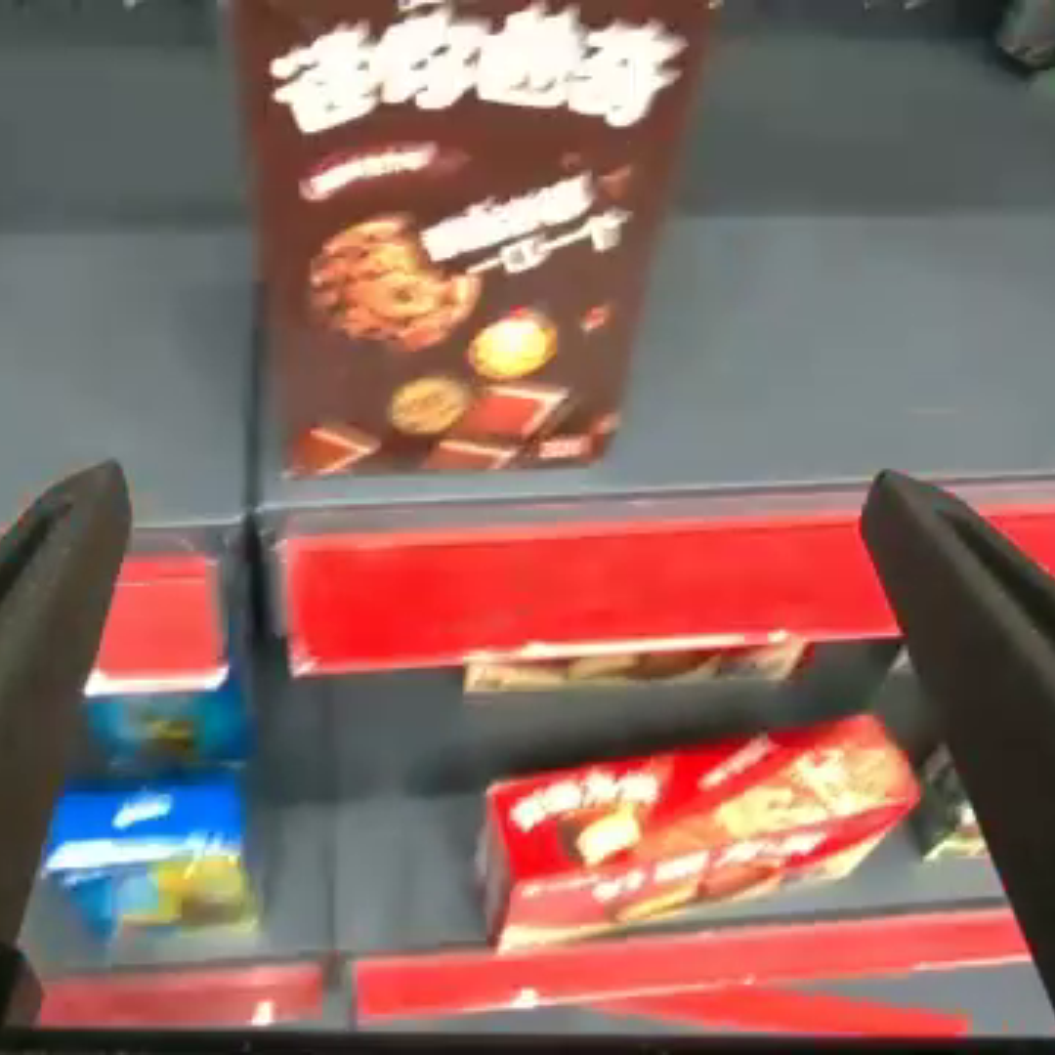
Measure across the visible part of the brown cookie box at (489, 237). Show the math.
Physical size ~ 8.7 cm
Opposite edges: (262, 237), (652, 237)
Apparent size = 652 - 262 = 390 px
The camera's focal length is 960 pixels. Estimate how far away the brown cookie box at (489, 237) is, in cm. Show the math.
Distance = focal length * physical size / apparent size = 960 * 8.7 / 390 = 21.4 cm
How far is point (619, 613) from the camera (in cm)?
27.1
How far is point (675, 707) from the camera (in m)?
0.663
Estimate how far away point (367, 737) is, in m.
0.648
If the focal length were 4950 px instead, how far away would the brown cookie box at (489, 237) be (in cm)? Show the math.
Distance = focal length * physical size / apparent size = 4950 * 8.7 / 390 = 110.4 cm
